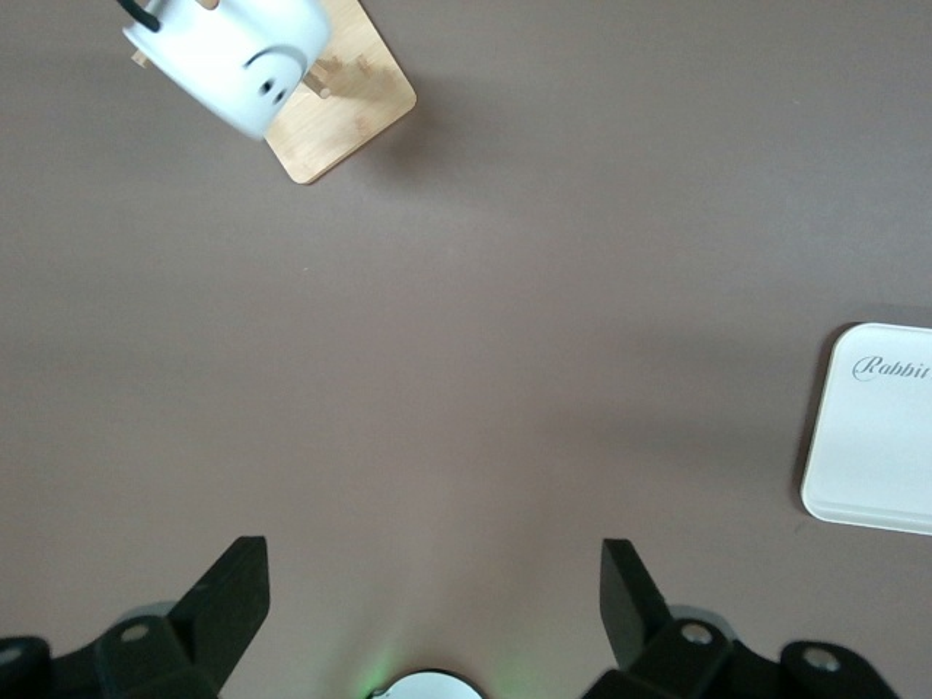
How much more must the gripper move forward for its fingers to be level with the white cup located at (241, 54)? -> About 0.175 meters
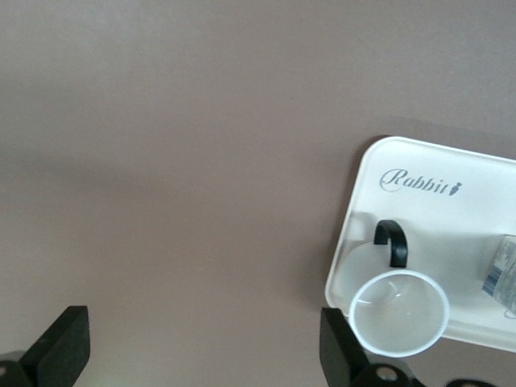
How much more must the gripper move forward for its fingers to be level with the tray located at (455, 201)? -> About 0.276 meters
